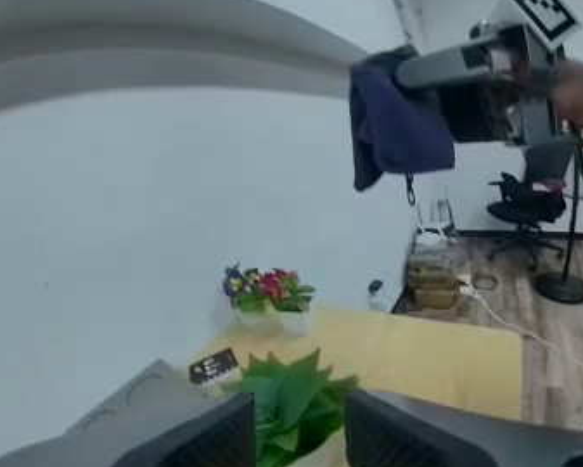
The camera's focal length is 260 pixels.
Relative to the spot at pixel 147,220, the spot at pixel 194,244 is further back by 8.0 cm.
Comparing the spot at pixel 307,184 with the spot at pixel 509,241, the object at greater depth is the spot at pixel 509,241.
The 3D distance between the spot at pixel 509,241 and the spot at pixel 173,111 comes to 263.3 cm.
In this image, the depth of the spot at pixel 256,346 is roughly 54.2 cm.
